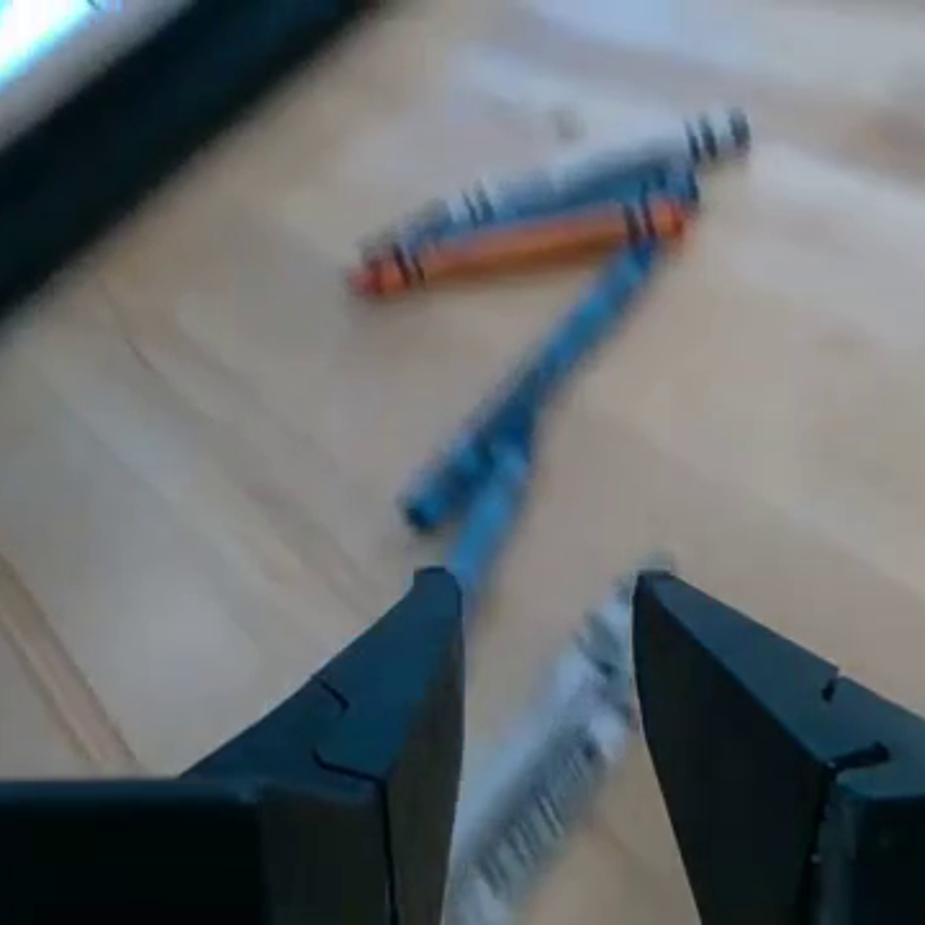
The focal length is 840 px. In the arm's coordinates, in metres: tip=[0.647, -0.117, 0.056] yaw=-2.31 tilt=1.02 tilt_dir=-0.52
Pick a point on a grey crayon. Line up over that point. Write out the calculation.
Grey crayon: at (551, 743)
Where the gripper would land: (630, 715)
Error right in the picture ≈ -0.014 m
Error up in the picture ≈ -0.004 m
Picture right, in the arm's axes = (cos(yaw), sin(yaw)) = (cos(-2.31), sin(-2.31)) = (-0.674, -0.739)
Picture up, in the arm's axes = (-sin(yaw), cos(yaw)) = (0.739, -0.674)
Move = error right × picture right + error up × picture up = -0.014 × (-0.674, -0.739) + (-0.004) × (0.739, -0.674) = (0.006, 0.013) m
Goal = tip + move = (0.647, -0.117) + (0.006, 0.013) = (0.653, -0.104) m
Length of the move = √(0.006² + 0.013²) = 0.014 m
Lined up before moving (within 0.02 m)? 0.014 < 0.02, so yes
